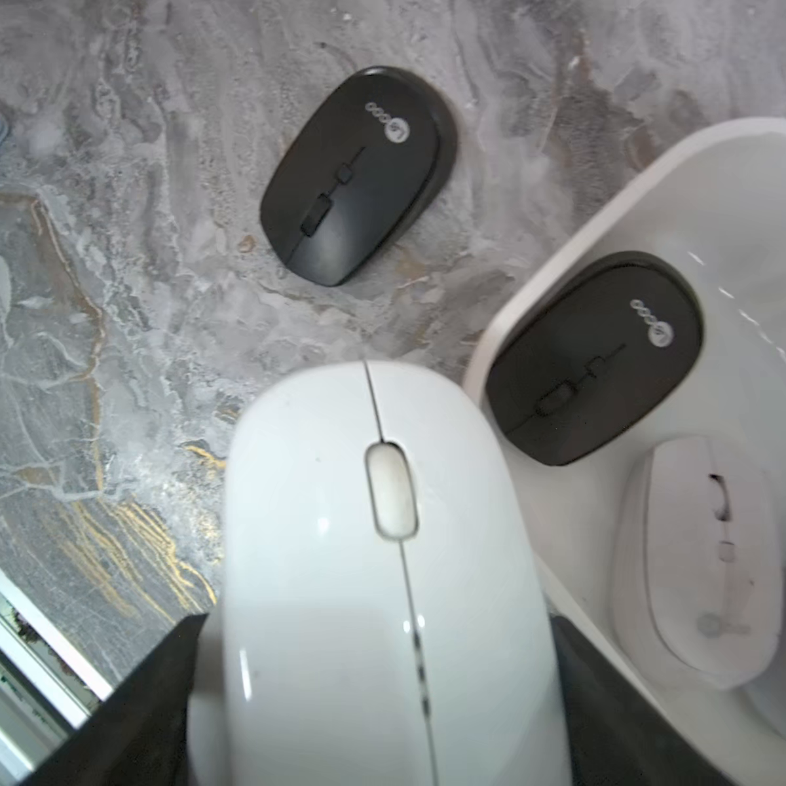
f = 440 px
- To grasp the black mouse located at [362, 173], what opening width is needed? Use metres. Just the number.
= 0.060
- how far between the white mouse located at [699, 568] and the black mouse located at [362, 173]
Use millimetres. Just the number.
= 201
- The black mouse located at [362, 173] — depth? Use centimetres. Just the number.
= 18.6
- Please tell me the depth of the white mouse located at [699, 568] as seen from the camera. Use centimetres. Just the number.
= 17.1
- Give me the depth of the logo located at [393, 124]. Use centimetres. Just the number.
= 18.4
